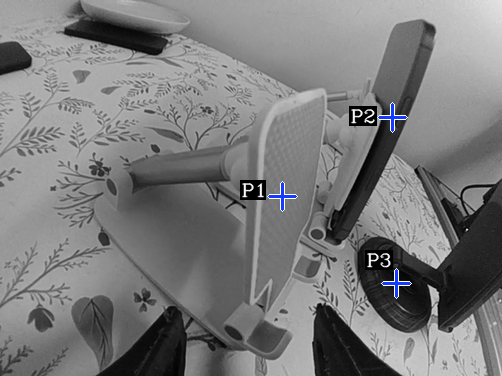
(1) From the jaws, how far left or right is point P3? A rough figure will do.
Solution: Roughly 0.12 m to the right for point P3.
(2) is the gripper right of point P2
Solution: No
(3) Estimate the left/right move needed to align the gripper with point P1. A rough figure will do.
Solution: That's 0.01 m to the right.
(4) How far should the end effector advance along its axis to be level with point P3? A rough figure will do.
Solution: Point P3 is 0.07 m ahead.
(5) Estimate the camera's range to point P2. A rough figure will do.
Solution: Maybe 0.12 m.
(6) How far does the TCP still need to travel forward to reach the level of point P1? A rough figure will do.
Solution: 0.01 m more.
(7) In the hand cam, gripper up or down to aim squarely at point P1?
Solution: The answer is up.
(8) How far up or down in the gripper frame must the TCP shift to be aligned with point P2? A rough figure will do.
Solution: You need 0.07 m up.
